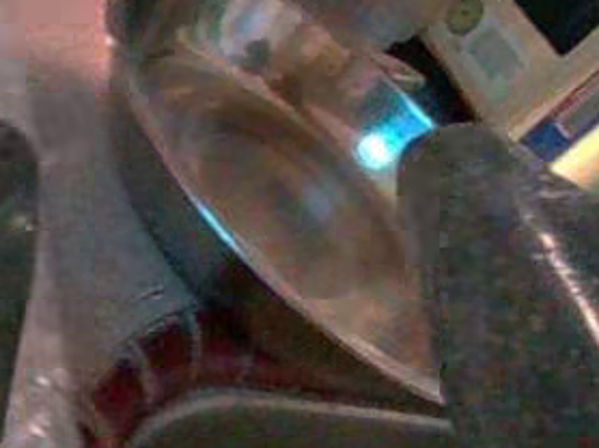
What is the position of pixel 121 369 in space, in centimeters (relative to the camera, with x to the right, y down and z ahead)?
(-3.9, 3.2, 19.1)

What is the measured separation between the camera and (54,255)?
0.645ft

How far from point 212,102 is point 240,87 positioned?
16mm

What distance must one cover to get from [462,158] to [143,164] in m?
0.12

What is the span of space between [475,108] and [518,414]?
1.066ft

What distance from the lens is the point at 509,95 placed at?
1.244ft

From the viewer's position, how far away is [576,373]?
70 millimetres

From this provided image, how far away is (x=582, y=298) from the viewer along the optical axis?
7.0 cm

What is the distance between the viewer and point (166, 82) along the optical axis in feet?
0.89

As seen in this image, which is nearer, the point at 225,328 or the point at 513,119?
the point at 225,328

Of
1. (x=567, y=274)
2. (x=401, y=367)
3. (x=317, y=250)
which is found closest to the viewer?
(x=567, y=274)

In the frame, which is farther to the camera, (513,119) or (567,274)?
(513,119)

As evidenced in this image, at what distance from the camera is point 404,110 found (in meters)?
0.30

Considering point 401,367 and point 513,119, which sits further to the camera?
point 513,119

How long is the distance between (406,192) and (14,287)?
43 mm

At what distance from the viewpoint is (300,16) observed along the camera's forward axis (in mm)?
300

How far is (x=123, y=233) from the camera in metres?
0.22

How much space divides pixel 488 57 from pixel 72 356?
0.27m

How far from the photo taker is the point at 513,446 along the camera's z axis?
80mm

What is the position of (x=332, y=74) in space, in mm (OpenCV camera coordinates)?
(11, -53, 307)

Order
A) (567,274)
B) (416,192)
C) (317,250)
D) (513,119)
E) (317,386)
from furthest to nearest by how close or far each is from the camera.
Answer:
(513,119), (317,250), (317,386), (416,192), (567,274)

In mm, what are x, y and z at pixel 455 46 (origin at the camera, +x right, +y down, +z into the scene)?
(70, -82, 406)
